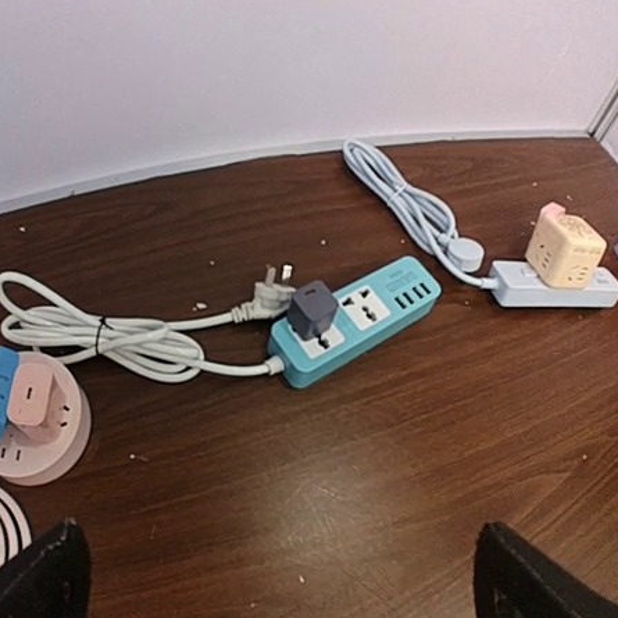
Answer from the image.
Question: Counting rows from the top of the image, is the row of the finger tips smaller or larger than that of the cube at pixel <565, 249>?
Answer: larger

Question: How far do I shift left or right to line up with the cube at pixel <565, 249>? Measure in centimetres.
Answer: 26.6 to the right

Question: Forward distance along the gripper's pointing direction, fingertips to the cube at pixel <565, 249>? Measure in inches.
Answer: 12.2

